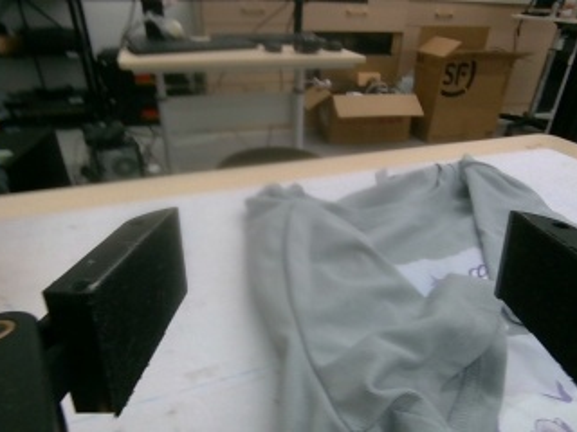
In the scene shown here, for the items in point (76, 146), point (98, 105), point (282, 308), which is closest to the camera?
point (282, 308)

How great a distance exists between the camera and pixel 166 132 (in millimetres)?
1651

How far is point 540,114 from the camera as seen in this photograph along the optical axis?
2.75 m

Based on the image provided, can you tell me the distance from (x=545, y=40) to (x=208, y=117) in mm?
2397

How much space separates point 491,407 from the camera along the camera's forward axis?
0.578 ft

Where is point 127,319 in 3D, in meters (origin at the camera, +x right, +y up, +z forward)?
(-0.030, -0.019, 0.073)

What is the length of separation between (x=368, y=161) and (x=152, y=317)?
1.411ft

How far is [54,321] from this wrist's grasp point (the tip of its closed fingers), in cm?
7.2

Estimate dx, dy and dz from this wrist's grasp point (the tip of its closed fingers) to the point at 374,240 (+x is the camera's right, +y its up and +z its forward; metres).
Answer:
(0.046, -0.009, 0.158)

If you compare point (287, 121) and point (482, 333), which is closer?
point (482, 333)

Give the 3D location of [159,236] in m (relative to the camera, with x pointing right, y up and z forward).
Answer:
(-0.028, -0.004, 0.086)

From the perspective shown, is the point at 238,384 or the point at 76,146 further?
the point at 76,146

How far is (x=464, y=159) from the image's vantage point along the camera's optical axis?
35.7 centimetres

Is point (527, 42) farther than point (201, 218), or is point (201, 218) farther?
point (527, 42)

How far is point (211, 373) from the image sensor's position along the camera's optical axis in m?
0.19

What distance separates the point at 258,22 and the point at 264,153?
148.3 cm

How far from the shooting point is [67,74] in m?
2.65

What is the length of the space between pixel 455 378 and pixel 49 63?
3117 mm

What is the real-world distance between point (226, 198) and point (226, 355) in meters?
0.17

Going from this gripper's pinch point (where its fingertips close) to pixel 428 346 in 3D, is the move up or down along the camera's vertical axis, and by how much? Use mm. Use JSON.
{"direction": "down", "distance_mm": 50}

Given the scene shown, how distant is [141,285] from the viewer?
3.08 inches

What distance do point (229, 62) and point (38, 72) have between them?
6.770ft

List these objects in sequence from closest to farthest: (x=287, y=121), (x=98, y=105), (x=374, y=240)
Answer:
(x=374, y=240), (x=287, y=121), (x=98, y=105)

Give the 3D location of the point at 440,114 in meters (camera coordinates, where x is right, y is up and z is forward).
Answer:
(0.929, 0.621, 2.355)

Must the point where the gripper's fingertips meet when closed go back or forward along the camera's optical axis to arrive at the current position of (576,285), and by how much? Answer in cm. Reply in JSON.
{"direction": "back", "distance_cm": 4.0}

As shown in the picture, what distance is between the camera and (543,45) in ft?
8.56

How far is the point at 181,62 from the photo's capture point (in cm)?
119.6
